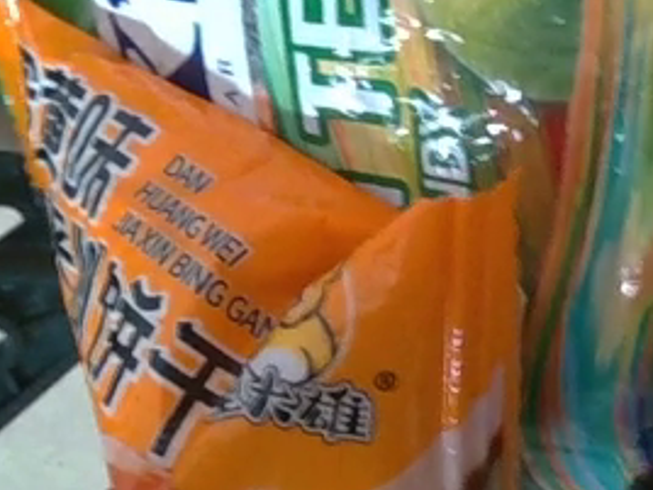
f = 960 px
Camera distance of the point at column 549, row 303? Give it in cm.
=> 8.1
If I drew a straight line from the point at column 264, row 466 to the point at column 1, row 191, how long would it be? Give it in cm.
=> 12.4
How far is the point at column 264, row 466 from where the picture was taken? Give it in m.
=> 0.076
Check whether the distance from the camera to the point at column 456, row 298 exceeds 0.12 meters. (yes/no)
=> No.
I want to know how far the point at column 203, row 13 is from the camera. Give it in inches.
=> 3.6
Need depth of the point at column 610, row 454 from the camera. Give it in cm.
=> 8.7
